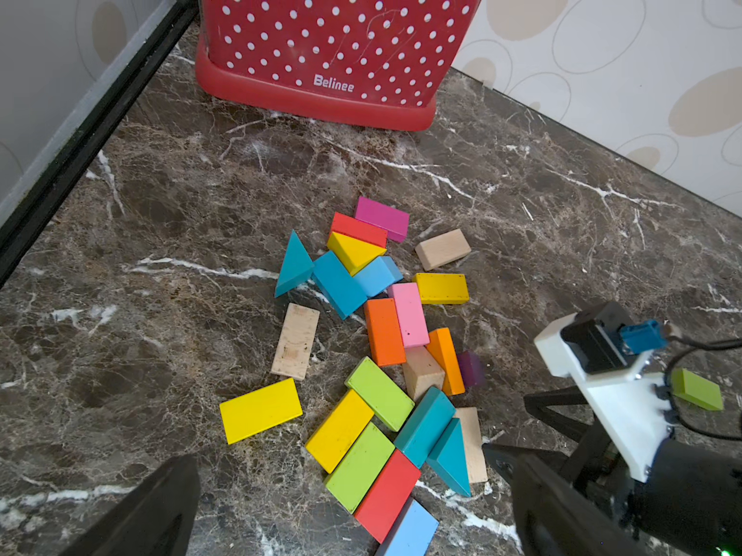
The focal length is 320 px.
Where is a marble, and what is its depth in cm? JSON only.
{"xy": [126, 331], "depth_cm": 26.7}
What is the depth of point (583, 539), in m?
0.066
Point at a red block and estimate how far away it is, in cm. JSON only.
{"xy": [385, 500], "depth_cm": 26.6}
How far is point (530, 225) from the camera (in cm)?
43.1
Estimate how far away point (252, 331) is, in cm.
29.3
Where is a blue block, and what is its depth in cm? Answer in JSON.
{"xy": [446, 457], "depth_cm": 27.5}
